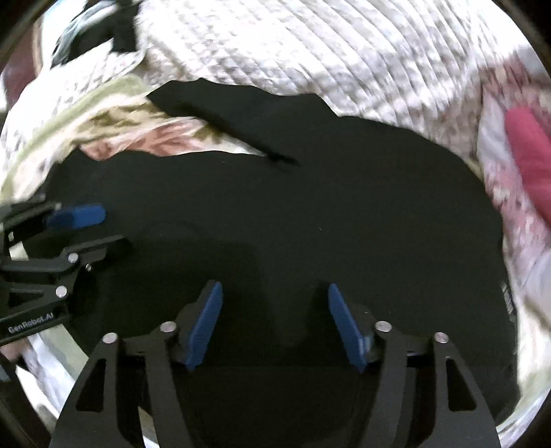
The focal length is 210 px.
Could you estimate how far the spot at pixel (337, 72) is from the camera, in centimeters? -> Around 30.3cm.
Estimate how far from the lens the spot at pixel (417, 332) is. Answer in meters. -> Somewhere near 0.104m.
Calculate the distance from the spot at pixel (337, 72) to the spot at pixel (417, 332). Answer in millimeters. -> approx 416mm
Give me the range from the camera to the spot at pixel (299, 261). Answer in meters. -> 0.134m.
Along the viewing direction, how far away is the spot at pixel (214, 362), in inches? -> It's 3.8in away.
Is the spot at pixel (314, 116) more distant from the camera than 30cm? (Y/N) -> N
